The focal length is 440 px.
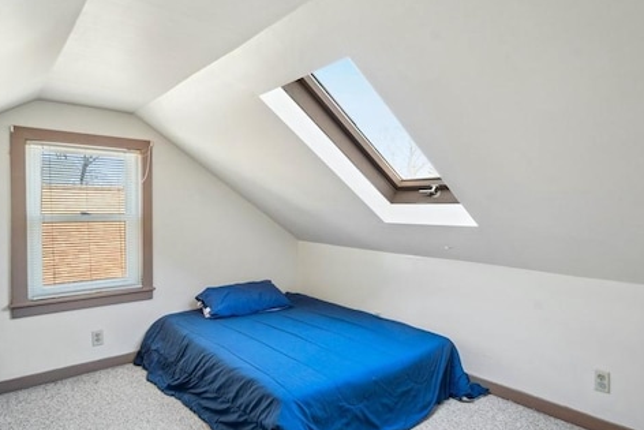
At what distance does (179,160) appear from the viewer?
380cm

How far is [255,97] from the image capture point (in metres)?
2.46

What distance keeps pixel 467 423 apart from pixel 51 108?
3.46 meters

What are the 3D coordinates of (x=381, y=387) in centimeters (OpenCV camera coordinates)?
(33, 95, 239)

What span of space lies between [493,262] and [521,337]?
1.63 feet

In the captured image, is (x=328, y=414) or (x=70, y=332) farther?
(x=70, y=332)

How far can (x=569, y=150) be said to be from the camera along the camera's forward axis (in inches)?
66.6

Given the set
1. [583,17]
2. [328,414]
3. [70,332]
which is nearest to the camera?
[583,17]

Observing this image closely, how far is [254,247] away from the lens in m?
4.25

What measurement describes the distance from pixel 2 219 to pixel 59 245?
39 centimetres

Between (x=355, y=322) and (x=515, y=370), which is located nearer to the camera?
(x=515, y=370)

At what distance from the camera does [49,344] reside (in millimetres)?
3232

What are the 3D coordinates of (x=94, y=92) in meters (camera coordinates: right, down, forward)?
(-1.47, -0.80, 2.97)

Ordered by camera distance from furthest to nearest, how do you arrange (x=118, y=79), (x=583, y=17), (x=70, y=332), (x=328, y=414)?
(x=70, y=332), (x=118, y=79), (x=328, y=414), (x=583, y=17)

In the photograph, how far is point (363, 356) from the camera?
2.59 meters

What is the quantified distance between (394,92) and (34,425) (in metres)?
2.71

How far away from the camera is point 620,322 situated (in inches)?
88.3

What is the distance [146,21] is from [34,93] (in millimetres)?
1579

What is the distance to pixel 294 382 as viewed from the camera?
7.34 ft

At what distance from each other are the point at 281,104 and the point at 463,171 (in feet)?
3.61

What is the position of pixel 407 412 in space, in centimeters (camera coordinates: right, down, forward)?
(49, 114, 247)

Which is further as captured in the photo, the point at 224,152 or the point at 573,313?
the point at 224,152

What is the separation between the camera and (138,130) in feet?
11.8
